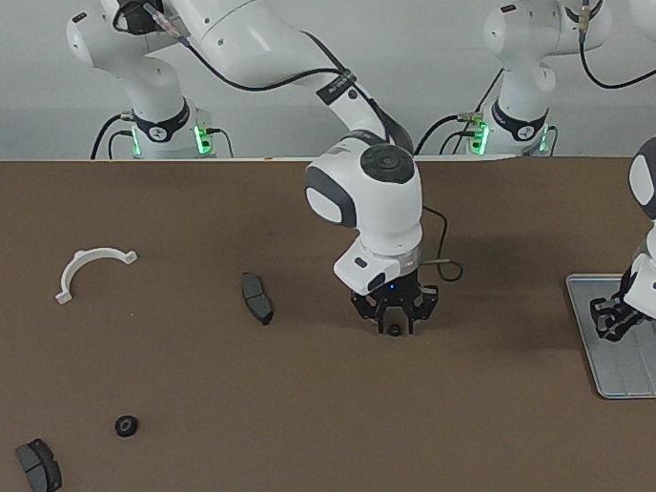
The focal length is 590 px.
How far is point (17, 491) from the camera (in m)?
0.83
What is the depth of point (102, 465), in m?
0.86
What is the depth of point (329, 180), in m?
0.78
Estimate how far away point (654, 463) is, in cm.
87.7
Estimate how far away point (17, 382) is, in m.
0.93
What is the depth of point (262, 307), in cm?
101.6
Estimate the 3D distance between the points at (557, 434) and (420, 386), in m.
0.22
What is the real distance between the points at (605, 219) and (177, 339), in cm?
83.9
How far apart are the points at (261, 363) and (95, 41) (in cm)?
66.4
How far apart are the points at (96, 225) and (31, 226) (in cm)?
12.0
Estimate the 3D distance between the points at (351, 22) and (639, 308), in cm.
126.4
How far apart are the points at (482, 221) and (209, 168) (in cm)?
57.1
